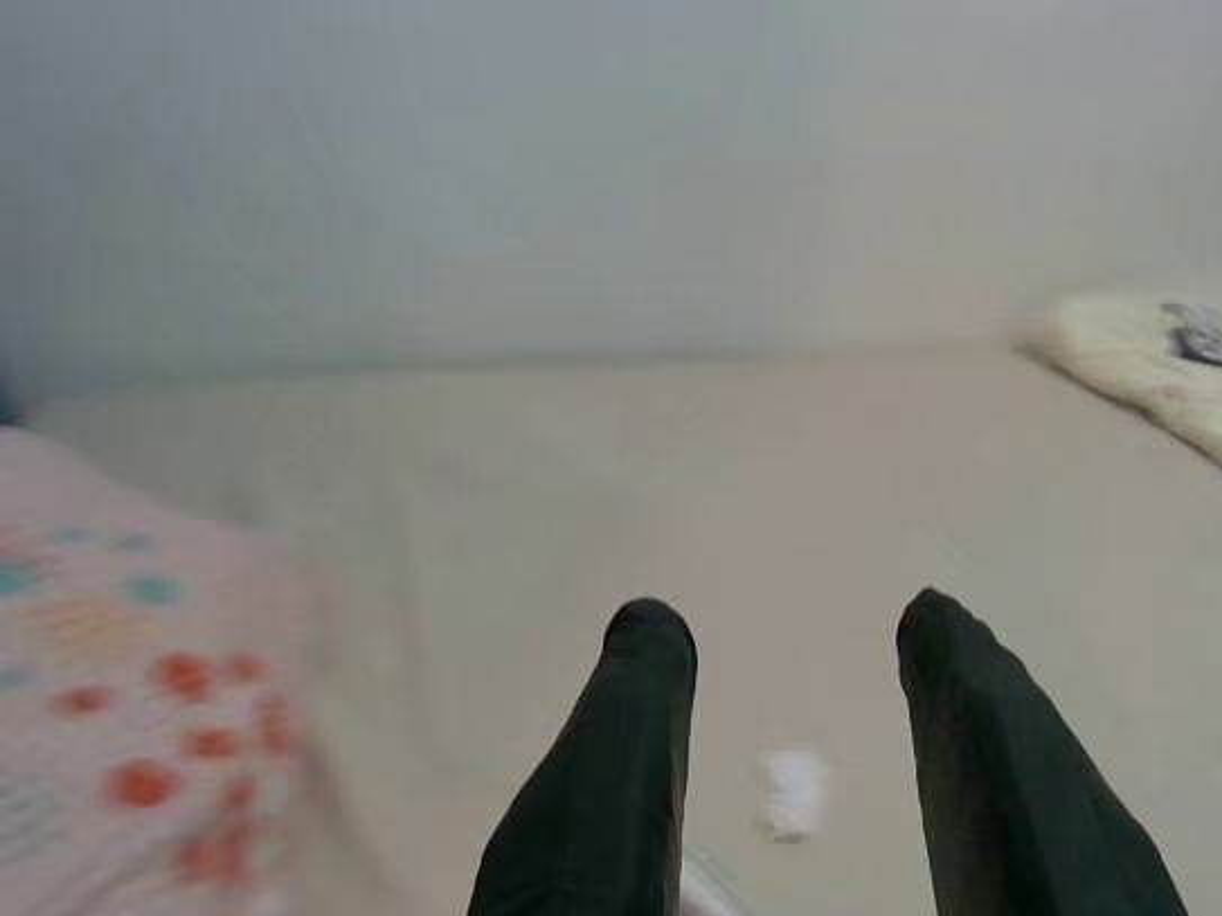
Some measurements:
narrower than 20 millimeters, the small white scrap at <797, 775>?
No.

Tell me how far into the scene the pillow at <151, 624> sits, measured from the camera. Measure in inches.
19.7 inches.

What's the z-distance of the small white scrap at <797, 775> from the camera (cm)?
61.7 centimeters.

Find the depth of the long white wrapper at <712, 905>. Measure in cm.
52.0 centimeters.

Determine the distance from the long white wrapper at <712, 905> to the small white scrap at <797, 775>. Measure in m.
0.120 meters.

